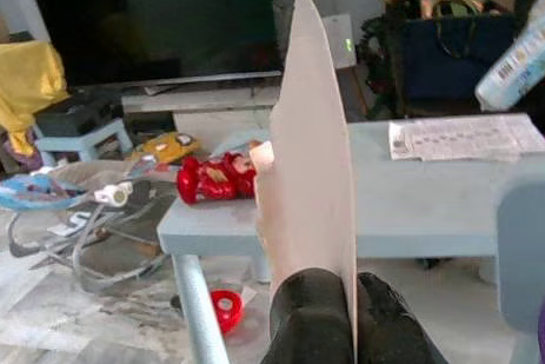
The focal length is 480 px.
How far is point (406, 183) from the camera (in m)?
0.882
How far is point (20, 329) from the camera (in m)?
1.359
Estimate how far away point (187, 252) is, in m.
0.852
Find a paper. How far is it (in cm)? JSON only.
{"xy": [504, 137], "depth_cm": 97.9}
